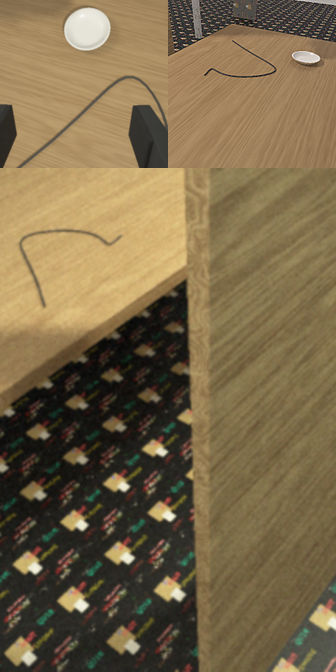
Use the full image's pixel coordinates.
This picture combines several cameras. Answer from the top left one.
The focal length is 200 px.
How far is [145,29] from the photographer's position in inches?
13.30

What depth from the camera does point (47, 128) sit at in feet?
1.048

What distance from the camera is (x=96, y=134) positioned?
0.309 m

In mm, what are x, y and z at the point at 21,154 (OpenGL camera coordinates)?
(-100, -114, -315)

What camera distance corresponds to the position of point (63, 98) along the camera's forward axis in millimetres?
327

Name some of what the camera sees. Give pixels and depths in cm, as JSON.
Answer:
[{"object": "bowl", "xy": [87, 29], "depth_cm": 34.5}]

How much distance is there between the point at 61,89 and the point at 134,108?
9.52 inches

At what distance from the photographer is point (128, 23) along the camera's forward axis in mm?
343

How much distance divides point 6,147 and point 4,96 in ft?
0.878

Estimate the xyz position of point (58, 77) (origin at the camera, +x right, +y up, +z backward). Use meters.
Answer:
(-0.044, 0.012, -0.336)

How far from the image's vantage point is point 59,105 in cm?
32.6

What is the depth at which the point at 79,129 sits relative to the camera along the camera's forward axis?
0.314m

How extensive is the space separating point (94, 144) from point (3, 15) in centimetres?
28.8

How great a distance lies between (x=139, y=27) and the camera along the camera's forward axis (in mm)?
340
